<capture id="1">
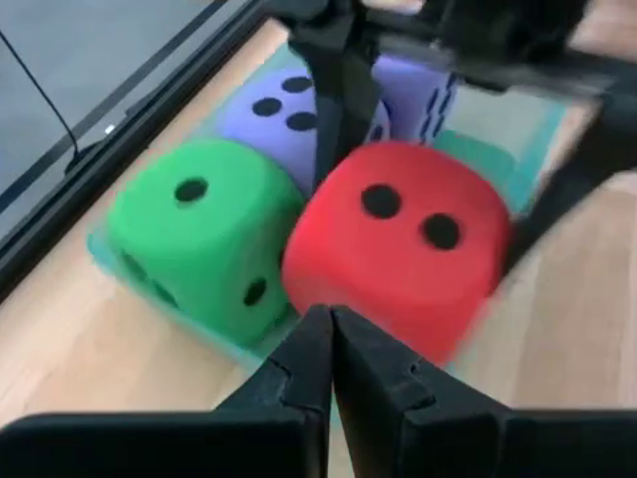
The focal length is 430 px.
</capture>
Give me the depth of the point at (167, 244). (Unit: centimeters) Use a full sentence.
The z-distance from the camera to the point at (167, 244) is 17.3 centimeters.
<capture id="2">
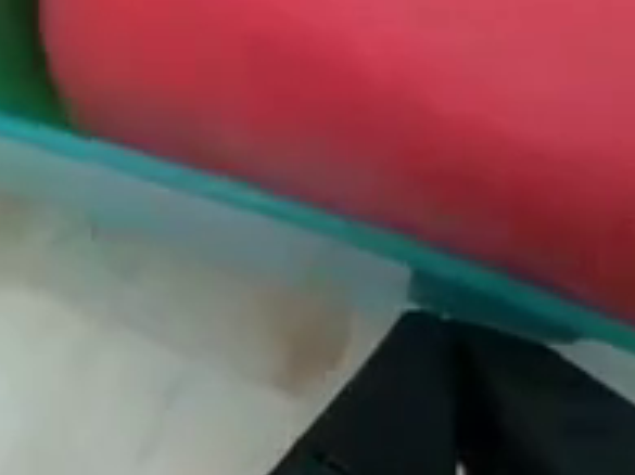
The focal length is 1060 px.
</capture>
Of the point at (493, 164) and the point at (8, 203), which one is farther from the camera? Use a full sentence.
Of the point at (8, 203) and the point at (493, 164), the one with the larger depth is the point at (8, 203).
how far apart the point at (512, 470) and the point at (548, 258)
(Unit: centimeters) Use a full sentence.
The point at (512, 470) and the point at (548, 258) sit about 1.7 centimeters from each other.
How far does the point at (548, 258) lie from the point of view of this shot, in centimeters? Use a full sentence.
The camera sees the point at (548, 258) at a depth of 8.2 centimeters.
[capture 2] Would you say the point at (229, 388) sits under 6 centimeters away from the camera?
no
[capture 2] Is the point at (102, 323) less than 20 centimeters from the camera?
yes
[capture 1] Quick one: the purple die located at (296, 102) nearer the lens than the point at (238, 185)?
no
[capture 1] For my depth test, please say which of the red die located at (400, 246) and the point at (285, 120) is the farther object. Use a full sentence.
Measured from the camera, the farther of the red die located at (400, 246) and the point at (285, 120) is the point at (285, 120).
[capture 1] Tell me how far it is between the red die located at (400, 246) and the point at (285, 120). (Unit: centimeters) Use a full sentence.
The red die located at (400, 246) and the point at (285, 120) sit about 10.5 centimeters from each other.
